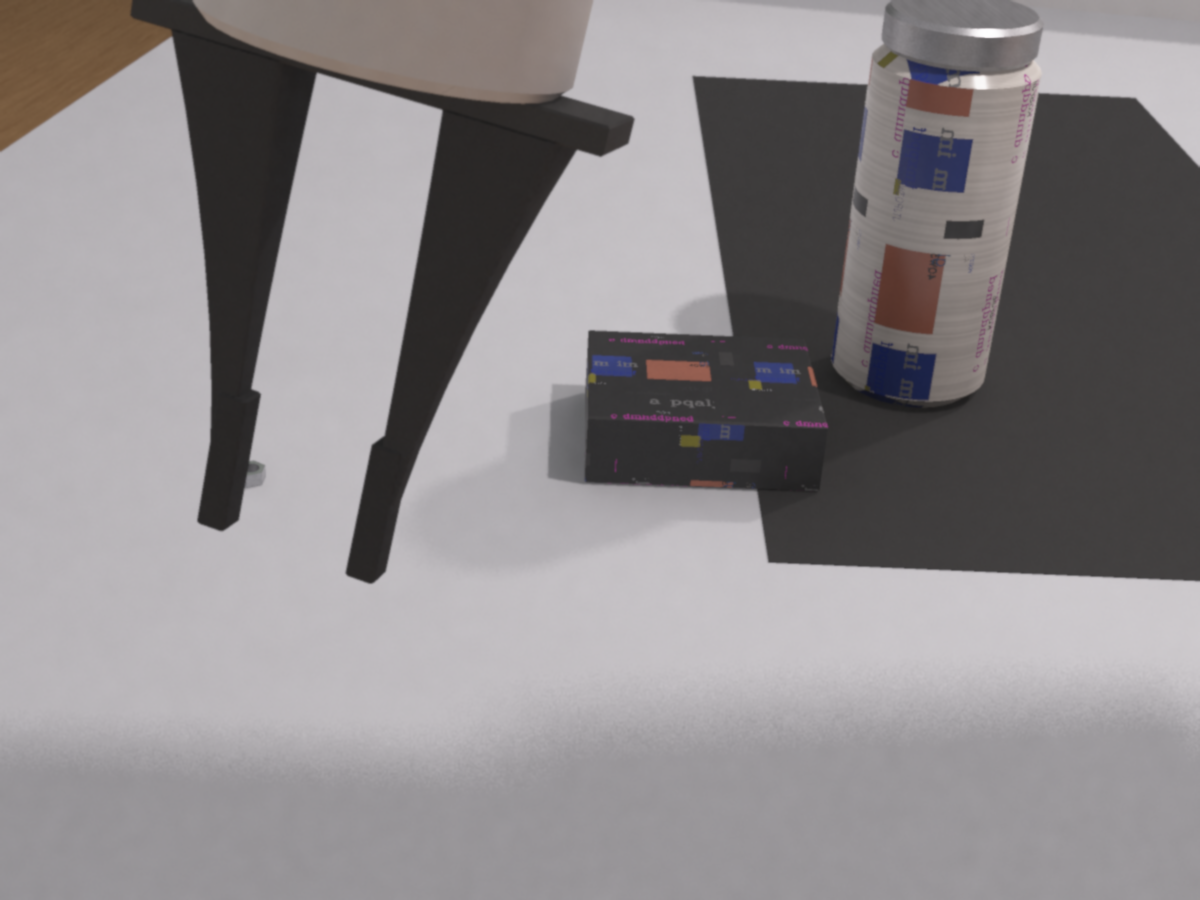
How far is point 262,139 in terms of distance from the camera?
32.0 cm

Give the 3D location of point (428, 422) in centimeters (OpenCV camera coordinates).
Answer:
(-3.6, -0.6, 33.7)

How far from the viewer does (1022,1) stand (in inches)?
48.23

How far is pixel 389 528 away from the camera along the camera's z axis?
0.35 meters

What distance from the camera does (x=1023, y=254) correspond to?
79.4 cm

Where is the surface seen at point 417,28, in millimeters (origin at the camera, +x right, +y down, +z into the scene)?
(-32, -73, 280)

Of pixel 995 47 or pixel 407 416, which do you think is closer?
pixel 407 416

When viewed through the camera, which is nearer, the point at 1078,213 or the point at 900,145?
the point at 900,145

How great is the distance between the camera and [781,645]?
50.5 centimetres

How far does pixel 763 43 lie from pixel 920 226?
53.2 cm

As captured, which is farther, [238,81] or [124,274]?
[124,274]

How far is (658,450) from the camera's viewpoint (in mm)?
577

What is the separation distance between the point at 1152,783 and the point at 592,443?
220mm

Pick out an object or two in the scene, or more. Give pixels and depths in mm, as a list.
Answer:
- jar (935, 197): 598 mm

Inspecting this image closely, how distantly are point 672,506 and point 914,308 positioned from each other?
0.13 m

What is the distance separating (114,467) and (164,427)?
3.2cm

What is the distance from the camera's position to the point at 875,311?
24.78 inches

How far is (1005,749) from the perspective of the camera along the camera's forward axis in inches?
18.39
